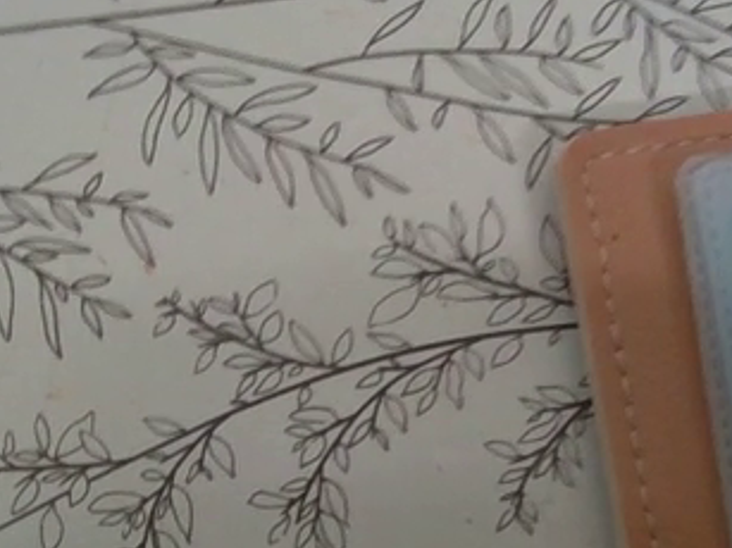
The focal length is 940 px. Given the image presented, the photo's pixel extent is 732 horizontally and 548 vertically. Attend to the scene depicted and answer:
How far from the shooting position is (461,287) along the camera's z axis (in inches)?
4.39

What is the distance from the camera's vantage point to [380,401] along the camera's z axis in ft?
0.360

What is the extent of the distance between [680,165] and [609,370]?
2.5 cm

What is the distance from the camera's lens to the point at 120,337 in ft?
0.361

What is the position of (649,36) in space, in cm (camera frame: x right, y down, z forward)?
(3.4, -2.9, 11.5)

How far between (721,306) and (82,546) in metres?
0.078

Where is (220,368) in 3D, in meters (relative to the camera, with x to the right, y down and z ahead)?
(-0.017, 0.011, 0.110)

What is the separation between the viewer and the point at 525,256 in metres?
0.112

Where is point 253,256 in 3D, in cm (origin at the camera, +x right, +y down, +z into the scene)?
(-1.3, -0.2, 11.1)

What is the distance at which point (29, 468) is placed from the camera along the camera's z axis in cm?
10.8

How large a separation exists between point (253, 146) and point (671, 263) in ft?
0.165

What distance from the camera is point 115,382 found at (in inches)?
4.31

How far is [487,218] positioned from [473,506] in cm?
3.4

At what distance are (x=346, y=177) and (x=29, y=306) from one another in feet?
0.134

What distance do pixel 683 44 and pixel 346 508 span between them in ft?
0.226

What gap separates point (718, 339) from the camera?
105mm

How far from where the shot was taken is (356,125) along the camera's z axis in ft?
0.372

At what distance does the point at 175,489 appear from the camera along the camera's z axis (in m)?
0.108
